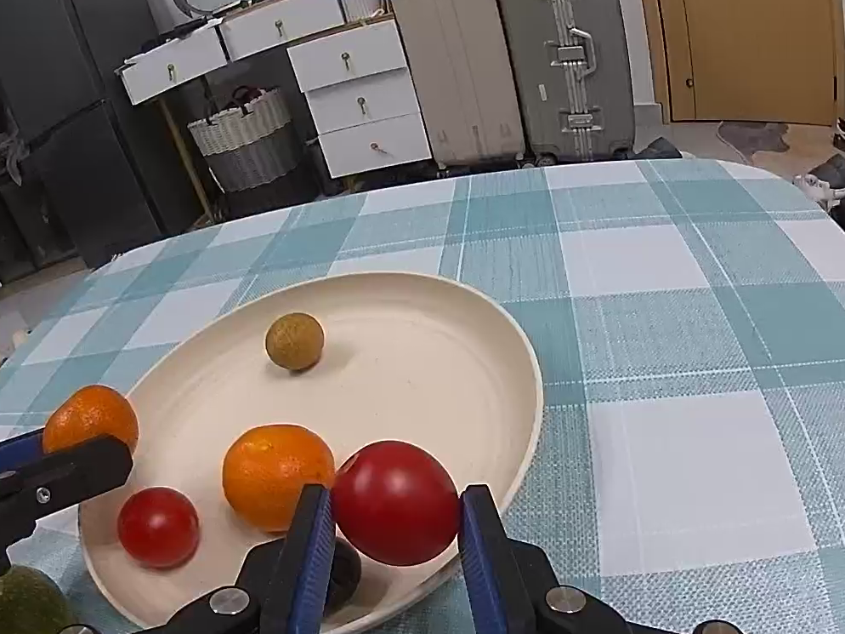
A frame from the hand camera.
distance the red tomato near (395, 502) to the plate near (423, 360) (cm) = 13.3
the red tomato near (395, 502)_width (cm) = 3.2
deeper object, the plate vs the red tomato near (395, 502) = plate
